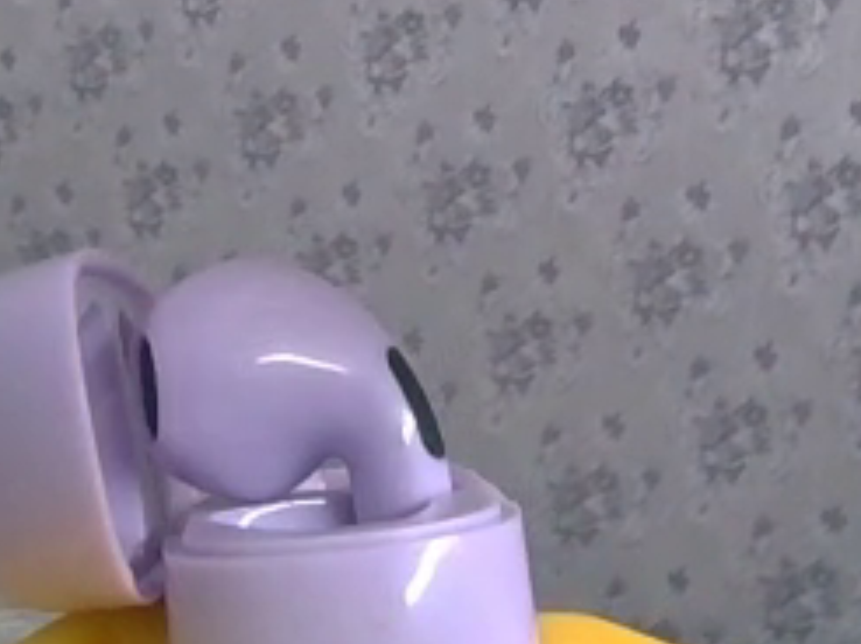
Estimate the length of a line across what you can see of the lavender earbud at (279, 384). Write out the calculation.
Physical size: about 1.6 cm
Edge pixels: (137, 362), (428, 408)
Size in the image = sqrt((428 - 137)^2 + (408 - 362)^2) = 295 px
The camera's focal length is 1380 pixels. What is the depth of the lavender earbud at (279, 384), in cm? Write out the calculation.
Depth = focal length * physical size / size in the image = 1380 * 1.6 / 295 = 7.5 cm
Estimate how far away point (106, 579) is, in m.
0.075
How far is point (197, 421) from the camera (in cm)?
7.3
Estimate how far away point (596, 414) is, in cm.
71.7
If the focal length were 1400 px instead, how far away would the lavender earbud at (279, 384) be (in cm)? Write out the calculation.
Depth = focal length * physical size / size in the image = 1400 * 1.6 / 295 = 7.6 cm
